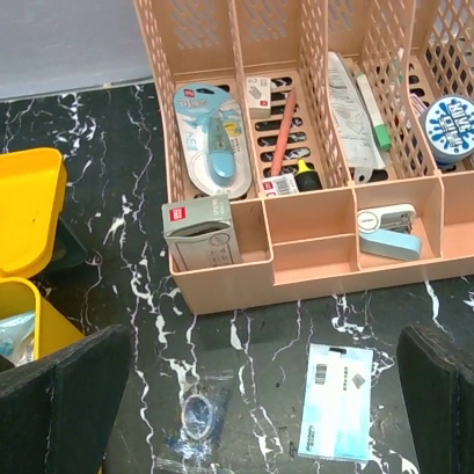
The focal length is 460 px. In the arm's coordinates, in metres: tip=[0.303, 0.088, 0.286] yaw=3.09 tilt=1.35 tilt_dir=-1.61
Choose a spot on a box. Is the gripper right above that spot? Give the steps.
Box: pixel (198, 225)
Going straight down, the gripper lands at: (286, 444)
Error right in the image ≈ -0.064 m
Error up in the image ≈ 0.146 m
Image right, in the arm's axes = (cos(yaw), sin(yaw)) = (cos(3.09), sin(3.09)) = (-0.999, 0.052)
Image up, in the arm's axes = (-sin(yaw), cos(yaw)) = (-0.052, -0.999)
Move = error right × image right + error up × image up = -0.064 × (-0.999, 0.052) + 0.146 × (-0.052, -0.999) = (0.056, -0.149) m
Goal = tip + move = (0.303, 0.088) + (0.056, -0.149) = (0.359, -0.061) m
Length of the move = √(0.056² + (-0.149)²) = 0.159 m
Lined up (within 0.02 m)? 0.159 ≥ 0.02, so no
